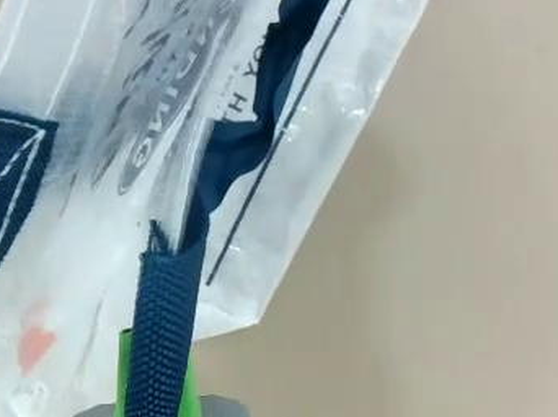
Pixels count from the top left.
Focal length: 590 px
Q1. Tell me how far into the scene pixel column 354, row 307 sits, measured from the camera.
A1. roughly 0.36 m

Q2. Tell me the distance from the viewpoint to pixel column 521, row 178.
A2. roughly 0.34 m

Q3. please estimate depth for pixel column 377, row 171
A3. roughly 0.34 m

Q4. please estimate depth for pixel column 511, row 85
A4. roughly 0.33 m

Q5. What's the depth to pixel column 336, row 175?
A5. roughly 0.35 m

